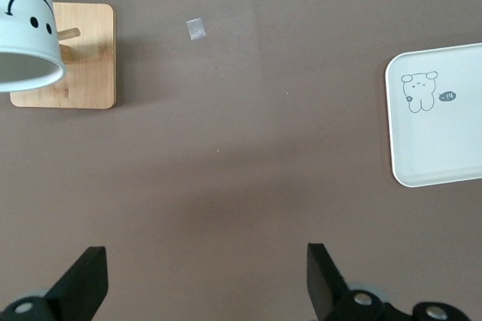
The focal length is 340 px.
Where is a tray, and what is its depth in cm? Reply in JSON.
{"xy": [447, 92], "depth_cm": 54.3}
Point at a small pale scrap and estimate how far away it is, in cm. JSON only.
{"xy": [195, 26], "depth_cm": 52.6}
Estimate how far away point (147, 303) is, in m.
0.58
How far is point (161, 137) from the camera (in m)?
0.54
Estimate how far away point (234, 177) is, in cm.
55.4
